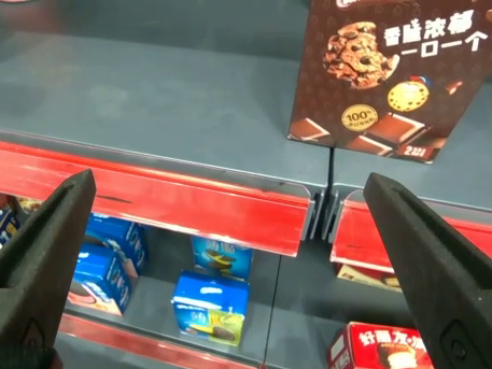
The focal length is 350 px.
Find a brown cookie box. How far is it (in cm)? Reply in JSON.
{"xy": [398, 74], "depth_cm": 18.0}
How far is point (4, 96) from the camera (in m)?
0.286
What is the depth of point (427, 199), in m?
0.201
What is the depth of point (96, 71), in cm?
30.5
